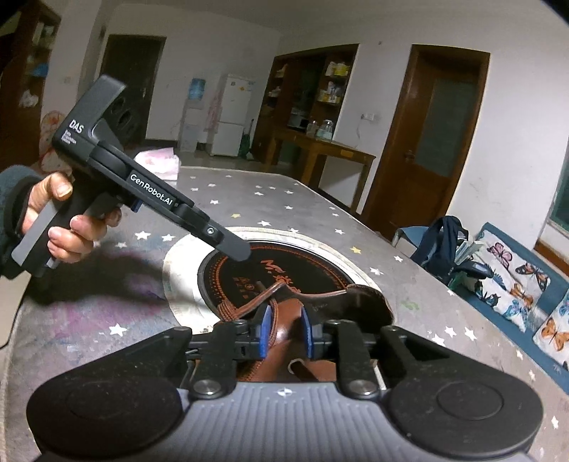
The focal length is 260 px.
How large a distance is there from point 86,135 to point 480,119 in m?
2.229

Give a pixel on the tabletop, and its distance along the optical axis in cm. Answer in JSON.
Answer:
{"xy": [409, 320], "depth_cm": 33.9}

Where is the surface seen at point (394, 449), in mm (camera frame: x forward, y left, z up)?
(34, -20, -37)

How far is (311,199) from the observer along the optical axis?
0.740 meters

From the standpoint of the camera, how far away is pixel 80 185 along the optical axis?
0.542 feet

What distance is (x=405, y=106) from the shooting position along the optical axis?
6.624 ft

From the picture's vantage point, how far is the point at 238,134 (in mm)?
4073

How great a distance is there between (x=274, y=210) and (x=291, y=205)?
0.080 metres

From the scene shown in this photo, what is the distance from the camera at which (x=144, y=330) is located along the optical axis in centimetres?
21.9

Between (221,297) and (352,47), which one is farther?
(352,47)

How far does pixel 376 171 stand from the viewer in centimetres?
239.0

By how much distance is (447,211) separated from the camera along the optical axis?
1774mm

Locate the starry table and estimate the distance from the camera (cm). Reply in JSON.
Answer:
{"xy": [320, 199], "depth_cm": 77.3}

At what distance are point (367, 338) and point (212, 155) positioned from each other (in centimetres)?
445.3

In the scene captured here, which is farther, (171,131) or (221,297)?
(171,131)

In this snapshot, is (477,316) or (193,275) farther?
(477,316)

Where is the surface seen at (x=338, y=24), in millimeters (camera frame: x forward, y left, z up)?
(2520, -703, 2944)

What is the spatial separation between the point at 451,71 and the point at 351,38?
4.488 ft

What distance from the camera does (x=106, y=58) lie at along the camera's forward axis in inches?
107.18
